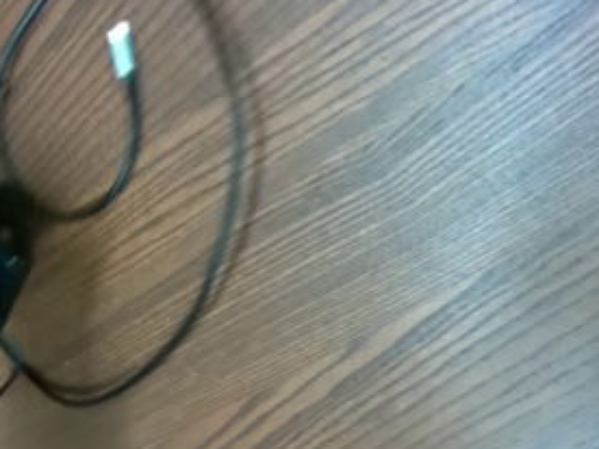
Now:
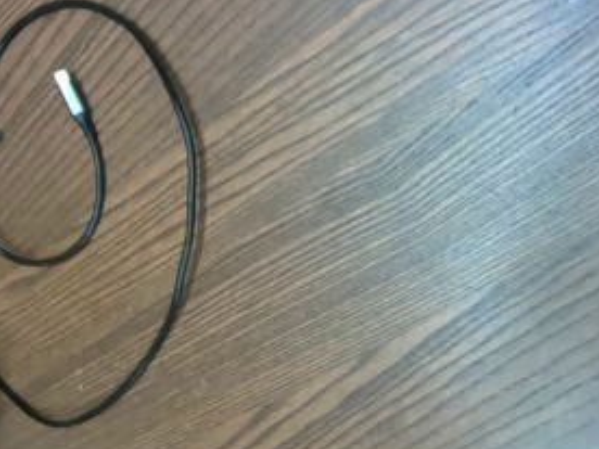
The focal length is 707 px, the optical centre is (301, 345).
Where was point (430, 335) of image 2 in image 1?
[419, 322]
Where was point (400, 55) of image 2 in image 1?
[387, 40]
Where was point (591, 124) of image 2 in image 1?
[579, 109]
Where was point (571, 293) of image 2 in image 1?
[560, 280]
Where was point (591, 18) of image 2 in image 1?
[578, 2]
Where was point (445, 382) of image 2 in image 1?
[435, 370]
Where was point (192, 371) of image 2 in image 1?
[181, 361]
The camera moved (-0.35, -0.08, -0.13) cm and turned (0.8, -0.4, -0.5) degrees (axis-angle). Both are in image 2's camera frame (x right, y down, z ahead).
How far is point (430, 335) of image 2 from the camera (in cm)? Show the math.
Match in image 1: (419, 322)
Lens distortion: small
Corrected for the turn = (419, 322) rotated by (-0.8, 0.4, 0.5) degrees = (424, 333)
Disparity in x = 424 − 430 = -6 px, too small to triangulate
Estimated depth ≈ 39.1 cm
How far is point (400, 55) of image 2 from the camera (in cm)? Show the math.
Match in image 1: (387, 40)
Lens distortion: small
Corrected for the turn = (387, 40) rotated by (-0.8, 0.4, 0.5) degrees = (394, 52)
Disparity in x = 394 − 400 = -6 px, too small to triangulate
Estimated depth ≈ 36.5 cm
